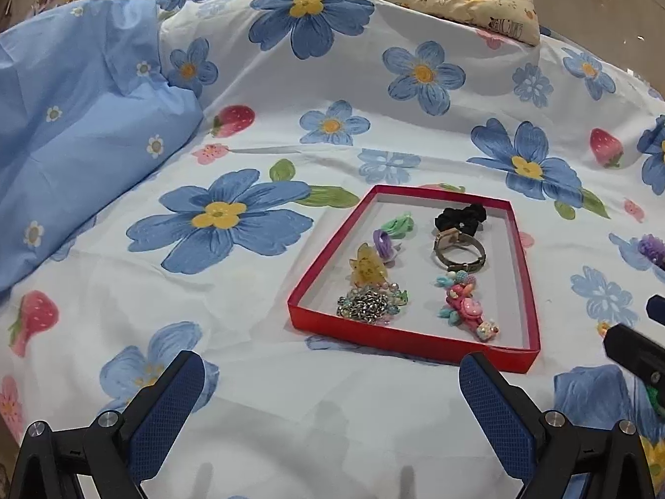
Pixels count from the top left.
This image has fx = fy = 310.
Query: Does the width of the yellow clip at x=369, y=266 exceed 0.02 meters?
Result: yes
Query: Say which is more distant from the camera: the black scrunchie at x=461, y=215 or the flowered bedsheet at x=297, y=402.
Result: The black scrunchie.
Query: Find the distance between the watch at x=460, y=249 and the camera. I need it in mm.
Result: The camera is 348 millimeters from the watch at x=460, y=249.
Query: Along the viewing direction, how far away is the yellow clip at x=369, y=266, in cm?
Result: Approximately 29.6 centimeters.
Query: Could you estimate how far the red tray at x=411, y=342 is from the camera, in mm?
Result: Roughly 221 millimeters from the viewpoint.
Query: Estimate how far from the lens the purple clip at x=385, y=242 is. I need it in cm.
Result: Maybe 35.2 centimeters.
